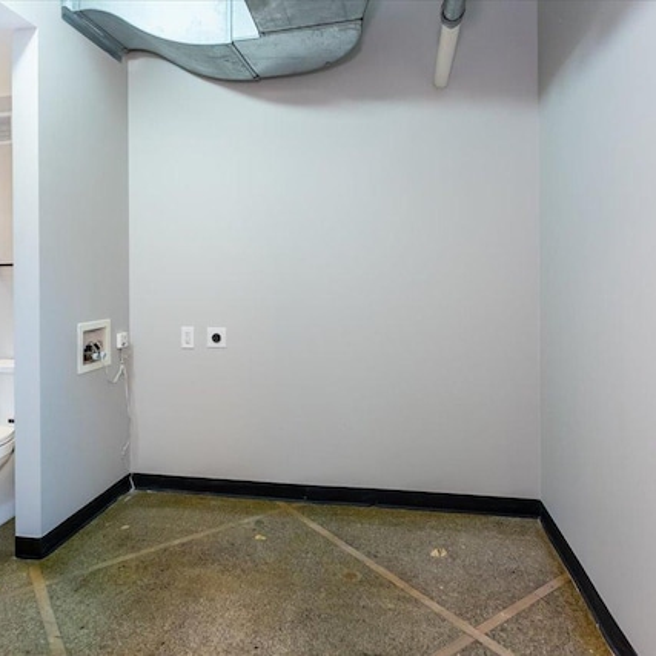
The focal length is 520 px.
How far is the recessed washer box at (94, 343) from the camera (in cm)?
277.1
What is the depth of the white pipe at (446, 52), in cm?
250.3
